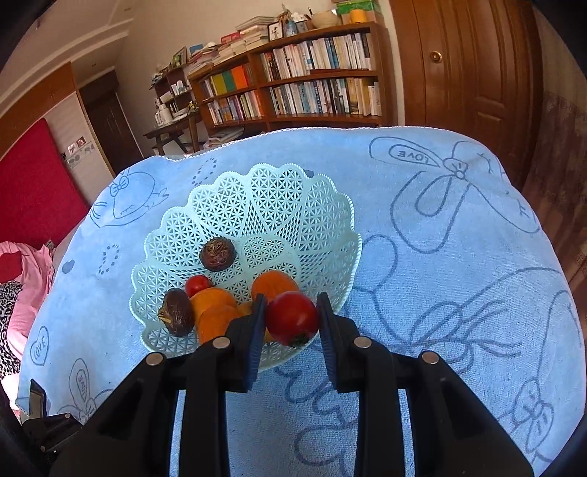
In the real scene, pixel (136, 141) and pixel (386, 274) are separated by 544 cm, point to point.
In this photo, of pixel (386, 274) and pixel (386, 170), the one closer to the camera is pixel (386, 274).
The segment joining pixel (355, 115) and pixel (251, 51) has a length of 77 cm.
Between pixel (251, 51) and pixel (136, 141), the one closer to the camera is pixel (251, 51).
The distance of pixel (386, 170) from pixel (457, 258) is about 17 cm.
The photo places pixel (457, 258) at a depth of 18 cm.
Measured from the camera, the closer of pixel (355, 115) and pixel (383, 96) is pixel (383, 96).
